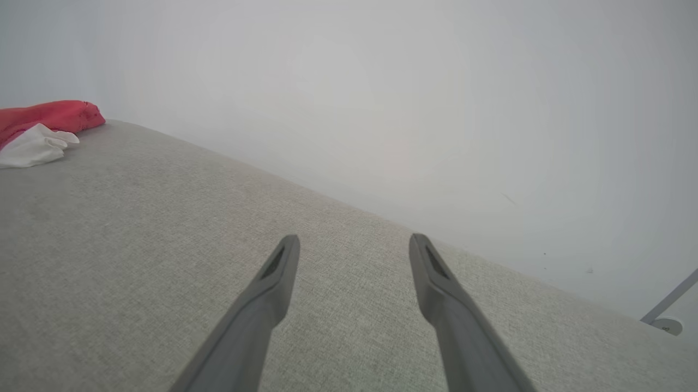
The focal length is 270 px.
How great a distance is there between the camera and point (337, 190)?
0.493 metres

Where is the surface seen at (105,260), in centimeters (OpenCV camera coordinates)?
(-18.8, 5.0, 20.6)

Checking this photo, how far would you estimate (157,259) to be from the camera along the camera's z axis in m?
0.214

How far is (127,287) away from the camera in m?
0.189

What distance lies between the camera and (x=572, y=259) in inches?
14.77

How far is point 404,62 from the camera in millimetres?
364

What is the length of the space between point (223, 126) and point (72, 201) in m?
0.324

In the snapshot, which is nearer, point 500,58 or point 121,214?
point 121,214

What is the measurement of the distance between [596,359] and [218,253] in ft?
1.071

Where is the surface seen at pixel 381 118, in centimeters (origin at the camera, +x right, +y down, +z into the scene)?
(5.1, -11.5, 40.8)

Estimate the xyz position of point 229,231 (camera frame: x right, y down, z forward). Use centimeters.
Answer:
(-11.3, 3.4, 26.0)

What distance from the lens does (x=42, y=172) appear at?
29.3 centimetres

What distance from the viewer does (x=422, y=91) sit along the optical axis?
0.369 meters

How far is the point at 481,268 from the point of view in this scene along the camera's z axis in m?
0.293

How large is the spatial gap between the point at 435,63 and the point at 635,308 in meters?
0.440

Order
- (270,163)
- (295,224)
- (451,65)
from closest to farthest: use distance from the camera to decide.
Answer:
(295,224), (451,65), (270,163)

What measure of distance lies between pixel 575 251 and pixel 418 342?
31.8cm

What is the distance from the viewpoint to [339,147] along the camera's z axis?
0.457 meters

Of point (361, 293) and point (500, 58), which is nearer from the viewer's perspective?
point (361, 293)

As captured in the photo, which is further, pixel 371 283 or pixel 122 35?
pixel 122 35

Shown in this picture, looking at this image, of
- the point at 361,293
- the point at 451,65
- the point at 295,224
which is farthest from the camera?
the point at 451,65

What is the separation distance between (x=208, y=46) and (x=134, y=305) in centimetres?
47.1

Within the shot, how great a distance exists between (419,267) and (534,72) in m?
0.338
